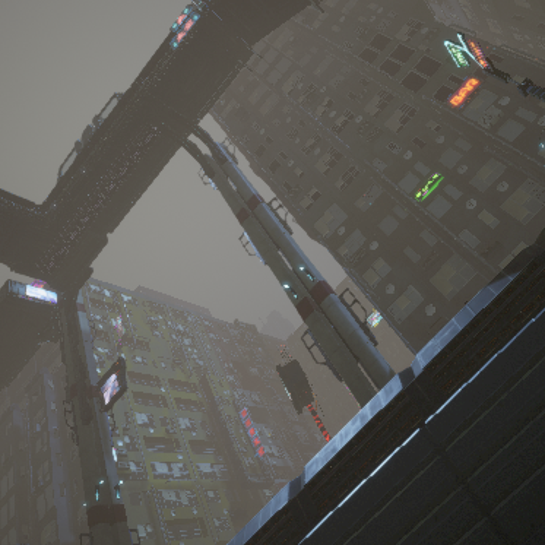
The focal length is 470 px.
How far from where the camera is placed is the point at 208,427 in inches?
2380

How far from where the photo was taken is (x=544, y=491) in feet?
39.3

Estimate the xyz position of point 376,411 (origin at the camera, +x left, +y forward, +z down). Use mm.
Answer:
(-3628, 16377, 4706)

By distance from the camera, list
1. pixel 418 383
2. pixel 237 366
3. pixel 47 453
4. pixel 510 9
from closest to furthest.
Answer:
pixel 418 383, pixel 510 9, pixel 47 453, pixel 237 366

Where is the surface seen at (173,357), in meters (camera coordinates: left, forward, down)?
(13.38, 66.62, 11.27)

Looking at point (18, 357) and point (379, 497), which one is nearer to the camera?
point (379, 497)

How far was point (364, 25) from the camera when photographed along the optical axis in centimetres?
3722

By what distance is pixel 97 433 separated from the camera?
33391mm

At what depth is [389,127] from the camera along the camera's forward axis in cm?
3409

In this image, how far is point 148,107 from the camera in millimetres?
34255

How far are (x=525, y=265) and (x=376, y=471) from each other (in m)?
8.05

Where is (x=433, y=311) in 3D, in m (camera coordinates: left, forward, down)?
(-9.01, 25.75, 2.11)

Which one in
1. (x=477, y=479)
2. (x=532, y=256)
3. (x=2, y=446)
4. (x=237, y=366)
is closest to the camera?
(x=477, y=479)

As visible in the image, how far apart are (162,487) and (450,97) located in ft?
145

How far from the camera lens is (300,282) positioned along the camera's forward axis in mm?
26459

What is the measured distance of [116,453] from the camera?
45671 millimetres

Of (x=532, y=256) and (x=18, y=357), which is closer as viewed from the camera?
(x=532, y=256)

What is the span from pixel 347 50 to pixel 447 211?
1846 centimetres

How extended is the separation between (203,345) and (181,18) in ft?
165

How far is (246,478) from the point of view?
54.8 meters

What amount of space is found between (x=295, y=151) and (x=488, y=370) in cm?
3014

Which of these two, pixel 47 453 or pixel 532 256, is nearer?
pixel 532 256

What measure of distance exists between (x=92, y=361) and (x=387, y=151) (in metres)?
27.3
